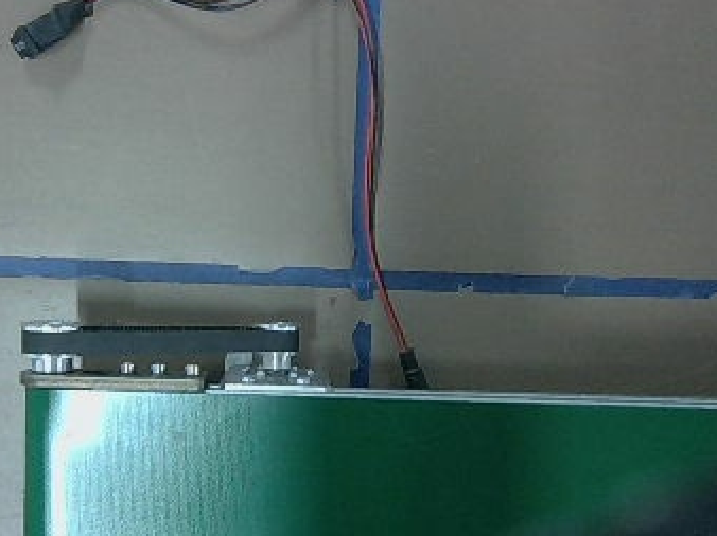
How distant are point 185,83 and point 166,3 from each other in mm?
40

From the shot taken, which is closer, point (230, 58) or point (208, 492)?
point (208, 492)

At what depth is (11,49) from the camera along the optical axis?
0.48 m

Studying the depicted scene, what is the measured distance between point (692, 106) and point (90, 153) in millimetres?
302

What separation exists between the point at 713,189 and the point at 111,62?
30.9 cm

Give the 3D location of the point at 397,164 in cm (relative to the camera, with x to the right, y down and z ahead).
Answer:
(1.9, -5.2, 49.8)

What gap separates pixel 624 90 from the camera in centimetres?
50.5

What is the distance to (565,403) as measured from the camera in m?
0.44

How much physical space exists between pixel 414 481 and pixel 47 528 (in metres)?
0.16

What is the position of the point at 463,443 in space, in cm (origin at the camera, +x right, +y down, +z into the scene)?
(4.6, 7.7, 43.4)

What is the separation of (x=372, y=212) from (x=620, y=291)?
0.435 ft

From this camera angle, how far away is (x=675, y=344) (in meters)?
0.51

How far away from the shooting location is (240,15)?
19.24 inches

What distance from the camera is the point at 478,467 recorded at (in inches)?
17.11

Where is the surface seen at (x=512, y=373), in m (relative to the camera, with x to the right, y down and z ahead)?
(0.078, 0.054, 0.507)

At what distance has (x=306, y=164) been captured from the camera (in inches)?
19.47

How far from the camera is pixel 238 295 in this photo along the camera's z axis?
495 mm

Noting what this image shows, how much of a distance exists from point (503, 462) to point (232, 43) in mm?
241

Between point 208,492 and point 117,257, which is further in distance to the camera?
point 117,257

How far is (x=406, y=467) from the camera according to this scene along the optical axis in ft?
1.42

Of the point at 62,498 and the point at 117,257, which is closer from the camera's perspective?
the point at 62,498
